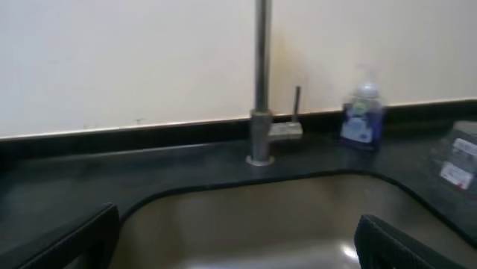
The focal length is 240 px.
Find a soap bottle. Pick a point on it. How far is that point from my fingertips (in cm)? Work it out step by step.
Where the fingertips would meet: pixel (238, 223), depth ≈ 9.7 cm
Soap bottle: pixel (362, 116), depth ≈ 44.2 cm
Forward = object depth - fingertip depth = 44.2 - 9.7 = 34.5 cm
Right of the fingertips ≈ 22.8 cm
Down from the fingertips ≈ -7.2 cm
Straight-line distance = √(forward² + right² + down²) = √(34.5² + 22.8² + (-7.2)²) = 42.0 cm
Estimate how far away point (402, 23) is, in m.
0.47
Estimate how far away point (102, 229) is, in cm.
8.6
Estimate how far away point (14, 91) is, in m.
0.42
